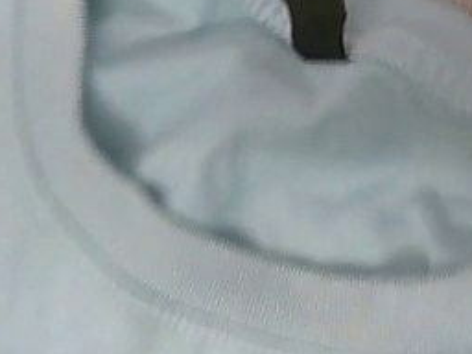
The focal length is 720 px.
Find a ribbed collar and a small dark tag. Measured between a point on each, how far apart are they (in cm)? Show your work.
Ribbed collar: pixel (283, 286), depth: about 16.3 cm
Small dark tag: pixel (318, 17), depth: about 16.4 cm
Offset in the image plane: about 6.2 cm
Depth offset = 16.4 - 16.3 = 0.1 cm
Total distance = sqrt(offset in the image plane^2 + depth offset^2) = sqrt(6.2^2 + 0.1^2) = 6.2 cm
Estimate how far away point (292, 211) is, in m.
0.166
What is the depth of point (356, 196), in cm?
16.4
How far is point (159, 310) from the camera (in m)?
0.168
